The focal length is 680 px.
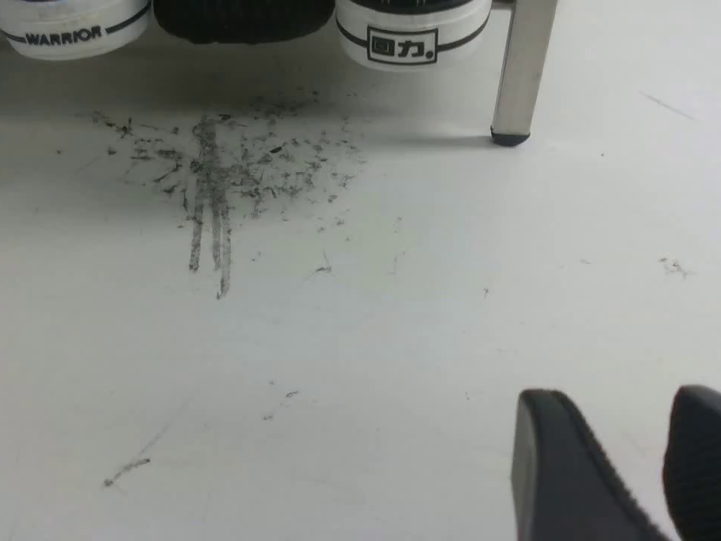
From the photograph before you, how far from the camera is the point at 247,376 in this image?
270 mm

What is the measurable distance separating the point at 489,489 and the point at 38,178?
27.6cm

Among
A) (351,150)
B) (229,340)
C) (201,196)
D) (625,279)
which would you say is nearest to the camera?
(229,340)

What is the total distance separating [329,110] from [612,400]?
0.242 m

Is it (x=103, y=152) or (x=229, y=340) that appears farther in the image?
(x=103, y=152)

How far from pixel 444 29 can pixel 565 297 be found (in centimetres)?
13.0

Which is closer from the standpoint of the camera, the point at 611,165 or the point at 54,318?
the point at 54,318

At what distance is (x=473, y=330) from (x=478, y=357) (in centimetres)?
1.5

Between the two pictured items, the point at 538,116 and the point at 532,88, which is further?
the point at 538,116

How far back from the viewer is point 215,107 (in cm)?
41.5

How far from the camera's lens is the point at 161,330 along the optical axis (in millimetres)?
286

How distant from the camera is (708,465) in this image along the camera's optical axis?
95mm

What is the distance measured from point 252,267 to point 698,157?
0.840ft

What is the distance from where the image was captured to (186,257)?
318 millimetres

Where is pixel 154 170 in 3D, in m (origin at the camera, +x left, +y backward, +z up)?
(0.111, -0.367, 0.054)

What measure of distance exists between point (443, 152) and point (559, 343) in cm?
14.5

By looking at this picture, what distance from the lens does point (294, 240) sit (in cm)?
32.9

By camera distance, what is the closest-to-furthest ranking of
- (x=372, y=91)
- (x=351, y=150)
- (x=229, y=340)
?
(x=229, y=340) → (x=351, y=150) → (x=372, y=91)

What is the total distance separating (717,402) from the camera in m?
0.101

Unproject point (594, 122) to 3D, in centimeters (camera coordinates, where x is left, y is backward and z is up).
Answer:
(-13.9, -41.2, 8.8)

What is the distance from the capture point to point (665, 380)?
273 mm

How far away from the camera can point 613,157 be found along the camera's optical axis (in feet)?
1.263

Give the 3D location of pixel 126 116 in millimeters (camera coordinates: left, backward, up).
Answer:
(139, -404, 91)
